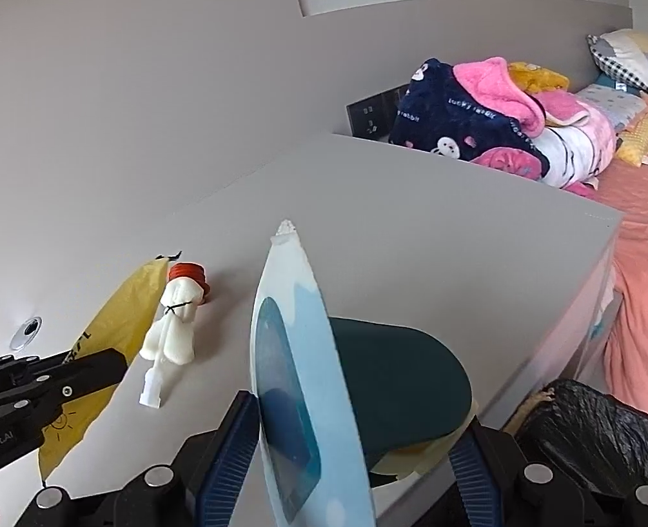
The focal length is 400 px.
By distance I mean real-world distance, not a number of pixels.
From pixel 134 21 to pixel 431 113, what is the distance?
0.488 metres

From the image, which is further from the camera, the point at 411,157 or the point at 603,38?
the point at 603,38

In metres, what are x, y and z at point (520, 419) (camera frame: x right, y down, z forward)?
(0.166, 0.130, 0.288)

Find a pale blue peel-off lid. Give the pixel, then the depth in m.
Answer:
(309, 433), 0.082 m

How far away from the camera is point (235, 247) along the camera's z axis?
43.8 cm

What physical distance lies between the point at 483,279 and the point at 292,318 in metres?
0.251

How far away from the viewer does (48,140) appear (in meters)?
0.401

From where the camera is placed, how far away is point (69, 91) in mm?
396

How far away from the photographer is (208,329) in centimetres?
33.6

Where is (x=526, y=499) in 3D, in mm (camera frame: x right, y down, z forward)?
(41, 48, 63)

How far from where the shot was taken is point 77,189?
0.452 meters

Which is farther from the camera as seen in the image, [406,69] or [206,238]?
[406,69]

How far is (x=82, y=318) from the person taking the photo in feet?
1.346

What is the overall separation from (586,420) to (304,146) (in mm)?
564

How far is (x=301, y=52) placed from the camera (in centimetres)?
58.0

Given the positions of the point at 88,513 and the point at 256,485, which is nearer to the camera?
the point at 88,513

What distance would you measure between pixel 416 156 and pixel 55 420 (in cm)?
49.6

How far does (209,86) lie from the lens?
1.694 feet
